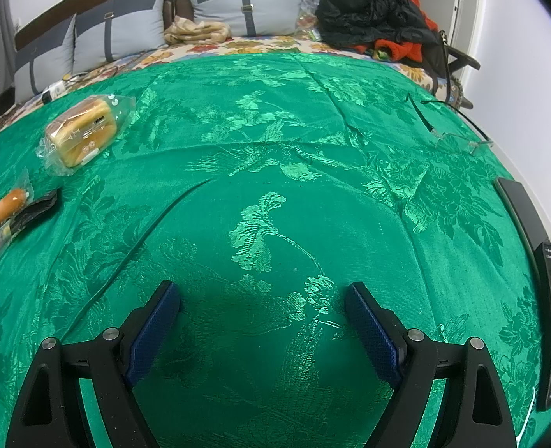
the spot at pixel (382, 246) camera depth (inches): 5.4
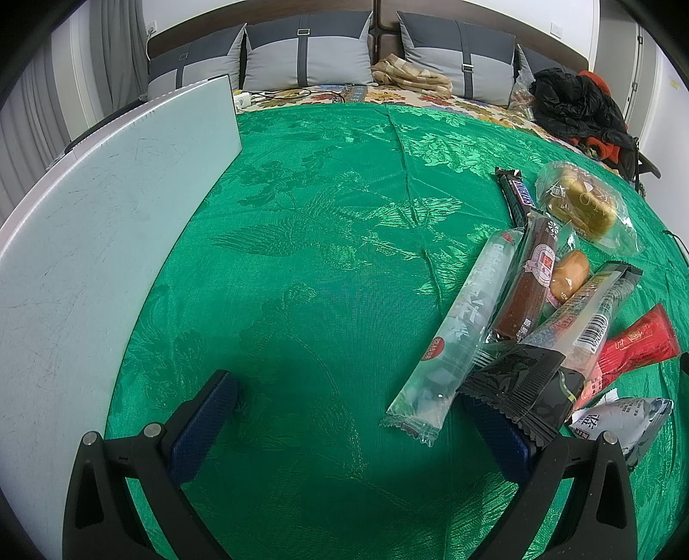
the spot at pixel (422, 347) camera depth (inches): 4.8
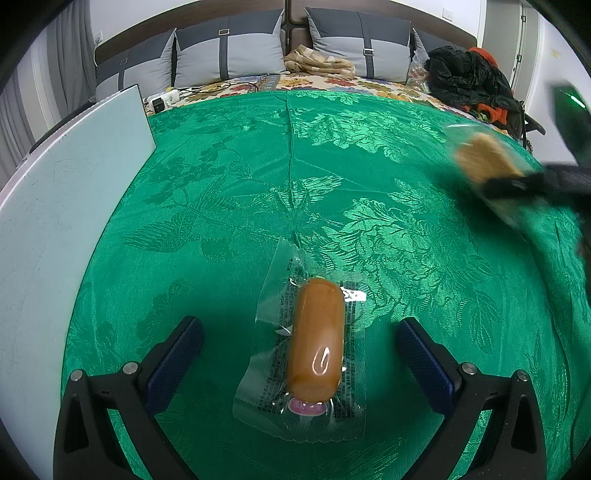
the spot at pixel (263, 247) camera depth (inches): 5.6
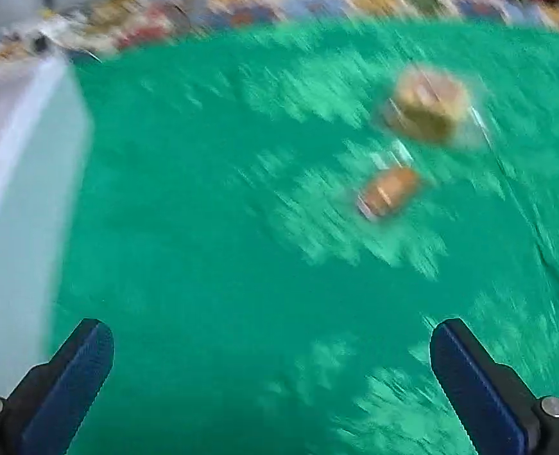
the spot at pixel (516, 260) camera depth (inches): 11.0
